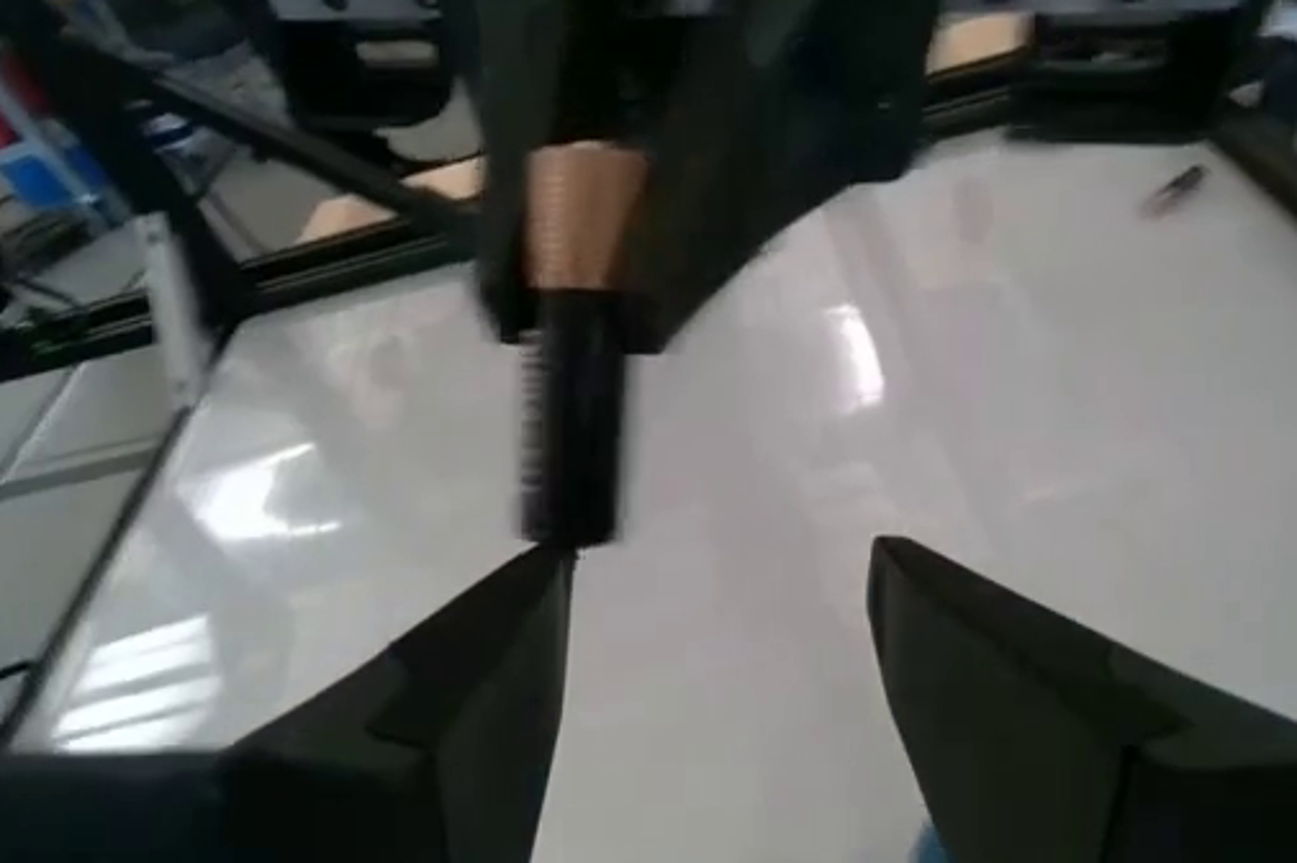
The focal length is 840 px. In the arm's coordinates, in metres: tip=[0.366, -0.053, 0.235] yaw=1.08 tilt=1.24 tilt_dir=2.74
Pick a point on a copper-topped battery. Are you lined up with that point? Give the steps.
Copper-topped battery: at (584, 181)
Spot straight below the gripper: below the picture
Offset right in the picture ≈ -0.005 m
Offset up in the picture ≈ 0.024 m
Picture right, in the arm's axes = (cos(yaw), sin(yaw)) = (cos(1.08), sin(1.08)) = (0.471, 0.882)
Picture up, in the arm's axes = (-sin(yaw), cos(yaw)) = (-0.882, 0.471)
Move = offset right × picture right + offset up × picture up = -0.005 × (0.471, 0.882) + 0.024 × (-0.882, 0.471) = (-0.024, 0.007) m
Goal = tip + move = (0.366, -0.053) + (-0.024, 0.007) = (0.342, -0.046) m
Length of the move = √((-0.024)² + 0.007²) = 0.025 m
Lined up (within 0.02 m)? 0.025 ≥ 0.02, so no
